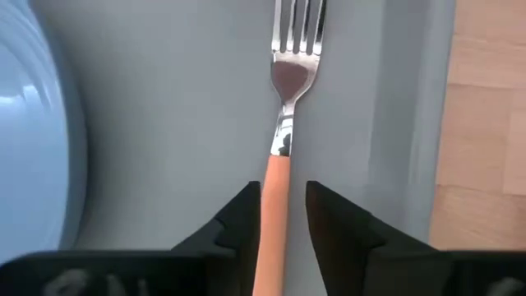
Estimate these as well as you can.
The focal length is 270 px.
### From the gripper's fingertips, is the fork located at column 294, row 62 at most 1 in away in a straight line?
no

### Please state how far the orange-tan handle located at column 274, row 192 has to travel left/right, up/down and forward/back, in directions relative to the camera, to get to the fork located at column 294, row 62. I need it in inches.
right by 0.4 in, up by 2.4 in, forward by 0.2 in

